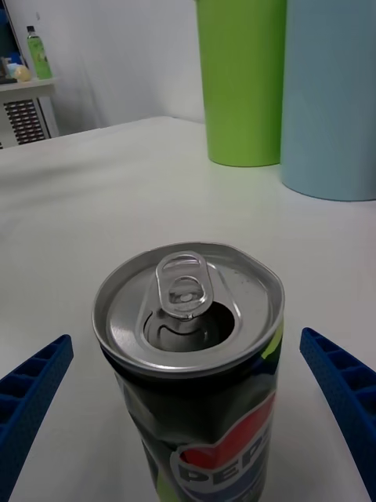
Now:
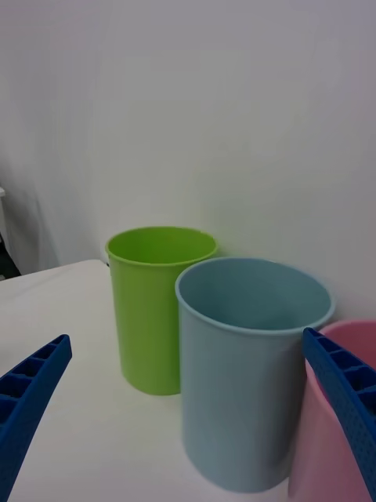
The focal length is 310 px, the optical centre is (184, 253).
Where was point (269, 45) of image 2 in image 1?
out of view
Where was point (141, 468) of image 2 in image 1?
[247, 197]
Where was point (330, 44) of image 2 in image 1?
out of view
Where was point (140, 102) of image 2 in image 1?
out of view
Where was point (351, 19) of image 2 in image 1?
out of view
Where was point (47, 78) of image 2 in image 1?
out of view
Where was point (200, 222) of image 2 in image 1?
out of view
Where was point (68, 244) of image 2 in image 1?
[129, 121]
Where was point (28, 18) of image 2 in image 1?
out of view
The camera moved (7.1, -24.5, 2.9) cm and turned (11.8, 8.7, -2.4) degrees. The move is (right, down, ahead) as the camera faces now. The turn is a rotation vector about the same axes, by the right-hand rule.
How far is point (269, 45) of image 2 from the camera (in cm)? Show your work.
Match in image 1: out of view, so can't triangulate
Depth by eye ≈ 35.5 cm
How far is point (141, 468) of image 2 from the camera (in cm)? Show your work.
Match in image 1: (247, 197)
Lens distortion: too large to triangulate
Depth by eye ≈ 36.5 cm
